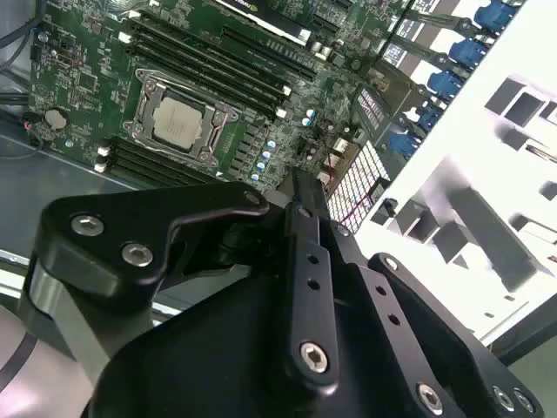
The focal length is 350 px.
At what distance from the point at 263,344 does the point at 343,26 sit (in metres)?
0.293

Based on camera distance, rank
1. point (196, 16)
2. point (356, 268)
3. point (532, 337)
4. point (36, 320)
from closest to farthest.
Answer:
point (36, 320), point (356, 268), point (196, 16), point (532, 337)

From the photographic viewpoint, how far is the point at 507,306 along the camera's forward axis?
1.608 ft

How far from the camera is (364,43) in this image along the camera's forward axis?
29.9 centimetres

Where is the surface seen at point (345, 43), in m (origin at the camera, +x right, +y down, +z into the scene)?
(0.060, -0.142, 0.301)

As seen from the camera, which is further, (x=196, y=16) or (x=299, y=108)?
(x=299, y=108)

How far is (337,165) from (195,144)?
0.473 ft

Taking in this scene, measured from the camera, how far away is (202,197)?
10.4 cm

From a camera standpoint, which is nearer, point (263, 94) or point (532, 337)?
point (263, 94)

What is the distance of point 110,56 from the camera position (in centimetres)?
31.3

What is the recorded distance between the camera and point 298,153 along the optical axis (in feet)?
1.145

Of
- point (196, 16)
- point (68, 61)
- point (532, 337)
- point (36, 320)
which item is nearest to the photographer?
point (36, 320)

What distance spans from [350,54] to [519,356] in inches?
85.91

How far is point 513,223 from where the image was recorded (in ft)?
1.331

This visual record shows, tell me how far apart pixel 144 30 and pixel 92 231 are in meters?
0.284

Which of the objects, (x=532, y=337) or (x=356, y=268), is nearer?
(x=356, y=268)

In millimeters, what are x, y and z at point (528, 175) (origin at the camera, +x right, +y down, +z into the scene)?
(275, -34, 372)

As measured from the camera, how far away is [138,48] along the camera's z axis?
306 mm

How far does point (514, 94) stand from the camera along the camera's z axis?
29.4cm

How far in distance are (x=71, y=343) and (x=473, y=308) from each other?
0.549 metres

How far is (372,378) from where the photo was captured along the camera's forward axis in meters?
0.074

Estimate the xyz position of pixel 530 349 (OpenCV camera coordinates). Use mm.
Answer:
(1335, 755, 1796)

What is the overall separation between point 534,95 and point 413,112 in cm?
15.5
